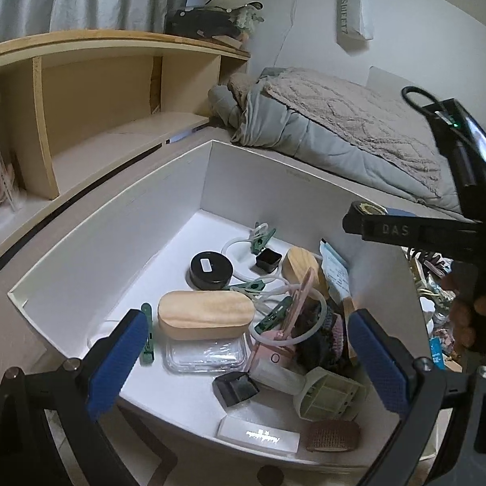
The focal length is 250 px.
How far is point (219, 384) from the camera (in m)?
0.182
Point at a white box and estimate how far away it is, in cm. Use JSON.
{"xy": [131, 252], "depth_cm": 22.4}
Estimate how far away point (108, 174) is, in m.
0.467
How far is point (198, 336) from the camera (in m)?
0.200
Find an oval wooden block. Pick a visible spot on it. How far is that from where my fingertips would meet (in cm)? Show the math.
Where the fingertips would meet: pixel (245, 307), depth: about 13.1 cm
Oval wooden block: pixel (220, 314), depth: about 20.6 cm
Forward = object depth - fingertip depth = 20.6 - 13.1 = 7.5 cm
Right of the fingertips: about -2.2 cm
Down from the fingertips: about 2.7 cm
Total distance = sqrt(forward^2 + right^2 + down^2) = sqrt(7.5^2 + (-2.2)^2 + 2.7^2) = 8.3 cm
